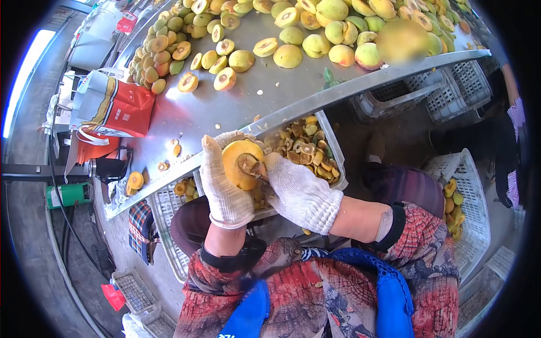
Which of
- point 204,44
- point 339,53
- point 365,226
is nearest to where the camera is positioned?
point 365,226

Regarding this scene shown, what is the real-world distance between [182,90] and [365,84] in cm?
43.0

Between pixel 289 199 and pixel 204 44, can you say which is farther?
pixel 204 44

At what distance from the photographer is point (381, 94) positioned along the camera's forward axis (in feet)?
1.94

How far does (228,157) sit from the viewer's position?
0.22 meters

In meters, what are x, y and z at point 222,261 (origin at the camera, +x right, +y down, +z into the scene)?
(-0.068, 0.147, 0.233)

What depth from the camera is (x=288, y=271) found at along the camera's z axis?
9.45 inches

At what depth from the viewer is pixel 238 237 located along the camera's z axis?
0.796ft

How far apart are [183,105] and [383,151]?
2.432 feet

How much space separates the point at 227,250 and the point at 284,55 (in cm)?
37.7

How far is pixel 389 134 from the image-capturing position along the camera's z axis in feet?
1.89

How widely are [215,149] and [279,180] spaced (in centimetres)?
8.7

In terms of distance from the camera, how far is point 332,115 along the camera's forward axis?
66.2 cm

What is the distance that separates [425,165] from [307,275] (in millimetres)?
695

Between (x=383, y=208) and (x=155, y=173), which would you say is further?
(x=155, y=173)

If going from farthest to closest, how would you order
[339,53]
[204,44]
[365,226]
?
[204,44] > [339,53] > [365,226]

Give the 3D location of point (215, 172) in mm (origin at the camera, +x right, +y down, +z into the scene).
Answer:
(-59, 6, 195)

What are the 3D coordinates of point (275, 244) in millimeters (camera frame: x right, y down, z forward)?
(23, 186, 390)

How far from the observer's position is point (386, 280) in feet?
0.43

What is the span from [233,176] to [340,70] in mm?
304

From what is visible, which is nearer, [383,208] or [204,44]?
[383,208]

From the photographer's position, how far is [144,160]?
502mm

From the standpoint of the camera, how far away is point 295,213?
0.21 m
